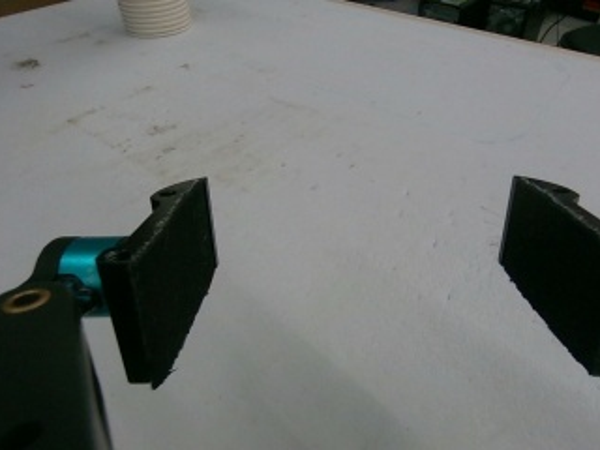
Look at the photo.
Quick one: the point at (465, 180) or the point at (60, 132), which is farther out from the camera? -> The point at (60, 132).
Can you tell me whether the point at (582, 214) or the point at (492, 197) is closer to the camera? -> The point at (582, 214).
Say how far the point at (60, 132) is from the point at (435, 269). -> 28.5 centimeters.
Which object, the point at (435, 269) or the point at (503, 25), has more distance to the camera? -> The point at (503, 25).
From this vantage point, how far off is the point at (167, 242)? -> 8.7 centimeters.
